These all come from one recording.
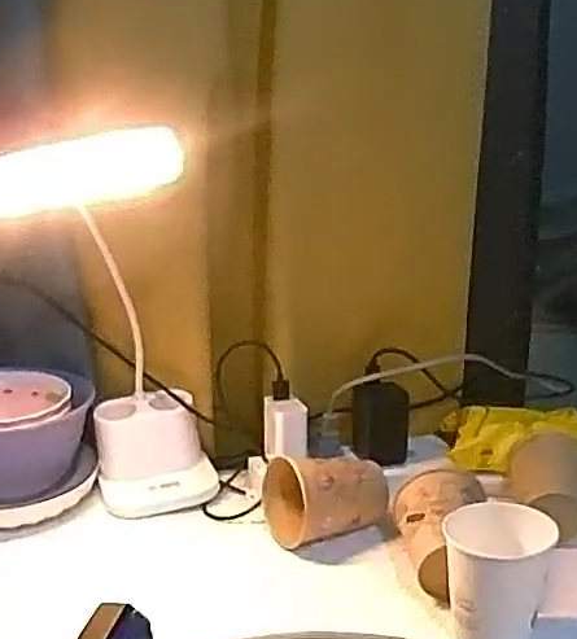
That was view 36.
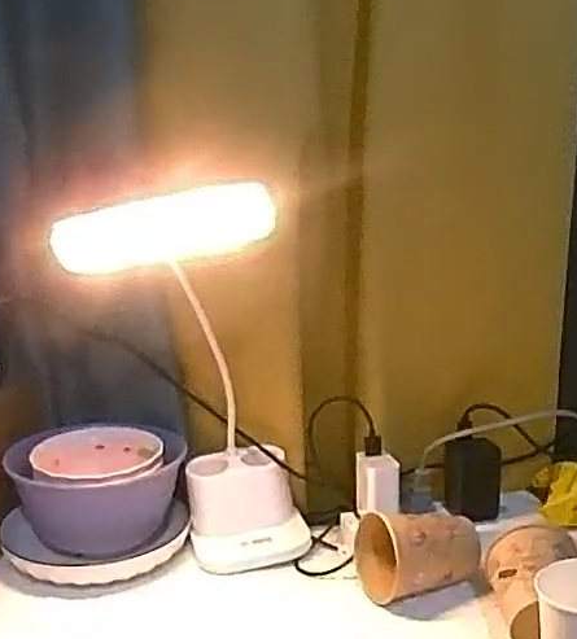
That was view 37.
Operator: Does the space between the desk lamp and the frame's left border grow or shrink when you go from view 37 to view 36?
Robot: Shrink.
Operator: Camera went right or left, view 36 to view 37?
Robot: Left.
